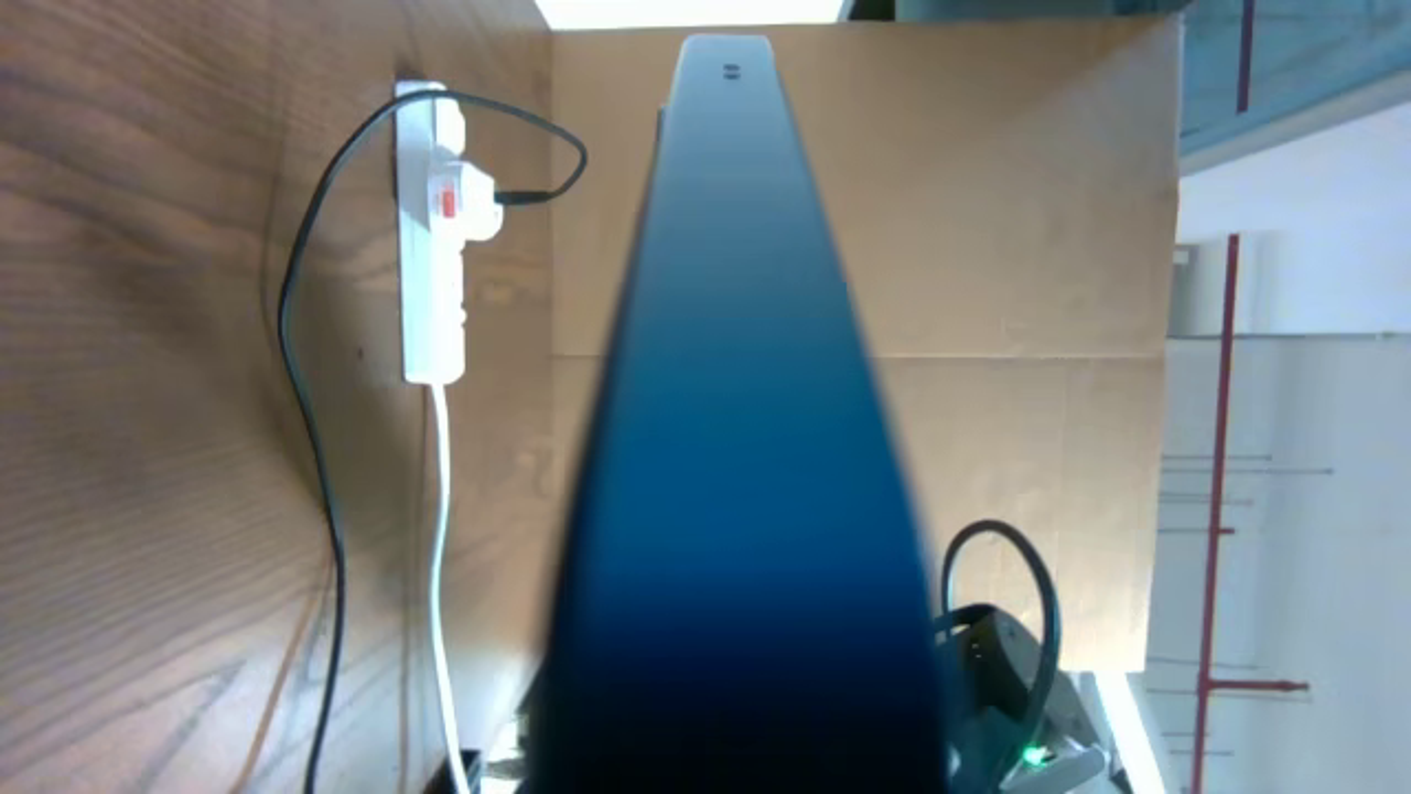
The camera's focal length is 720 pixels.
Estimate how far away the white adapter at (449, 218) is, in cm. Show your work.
True size ≈ 20.0 cm
Edge pixels: (445, 99), (455, 379)
Size in the image = sqrt((455 - 445)^2 + (379 - 99)^2) = 280 px
Distance from the camera = focal length * true size / size in the image = 720 * 20.0 / 280 = 51.4 cm
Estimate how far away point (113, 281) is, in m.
0.264
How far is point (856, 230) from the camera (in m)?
0.892
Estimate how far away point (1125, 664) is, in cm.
92.1
